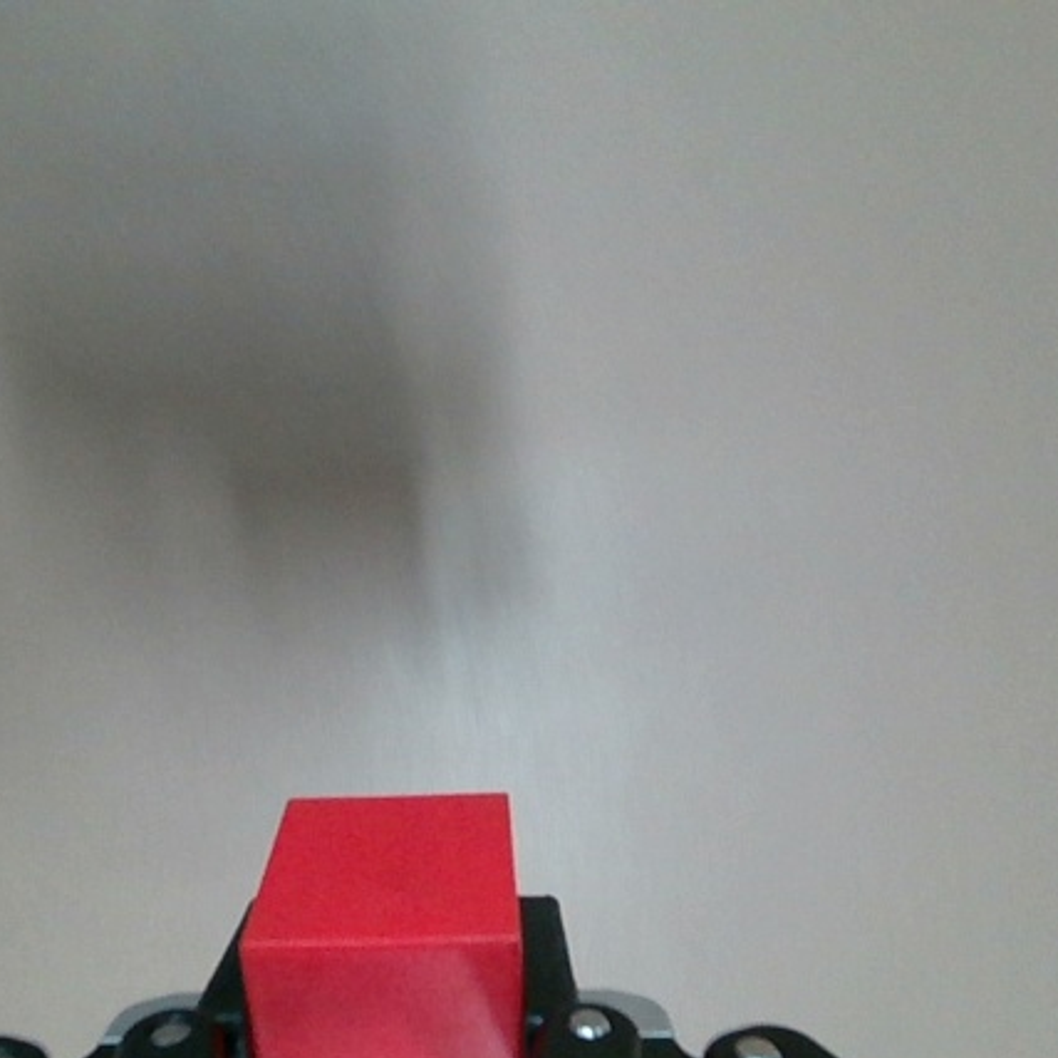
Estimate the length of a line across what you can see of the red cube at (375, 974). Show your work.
True span ≈ 3.4 cm
Edges: (244, 976), (521, 972)
Span in pixels = √((521 - 244)² + (976 - 972)²) = 277 px
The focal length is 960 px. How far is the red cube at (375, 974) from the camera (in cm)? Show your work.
Depth = focal length × true span / span in pixels = 960 × 3.4 / 277 = 11.8 cm
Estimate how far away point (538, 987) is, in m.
0.13
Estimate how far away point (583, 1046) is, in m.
0.11
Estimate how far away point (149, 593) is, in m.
0.28
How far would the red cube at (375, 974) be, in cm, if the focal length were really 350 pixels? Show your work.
Depth = focal length × true span / span in pixels = 350 × 3.4 / 277 = 4.3 cm
